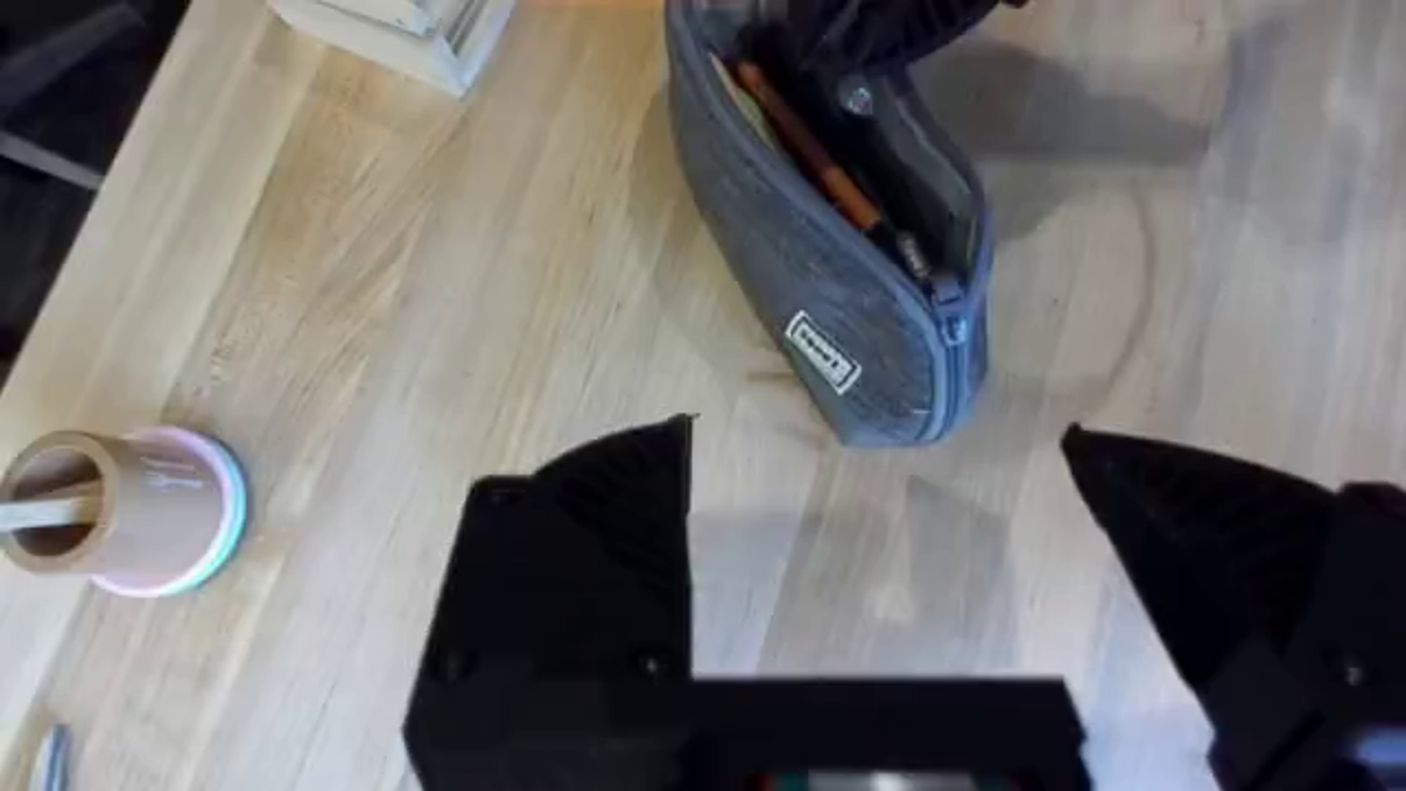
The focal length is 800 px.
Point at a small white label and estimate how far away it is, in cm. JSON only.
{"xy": [838, 365], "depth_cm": 34.5}
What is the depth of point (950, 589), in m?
0.36
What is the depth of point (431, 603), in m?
0.38
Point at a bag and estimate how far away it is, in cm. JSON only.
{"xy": [875, 330], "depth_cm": 31.8}
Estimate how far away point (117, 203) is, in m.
0.43
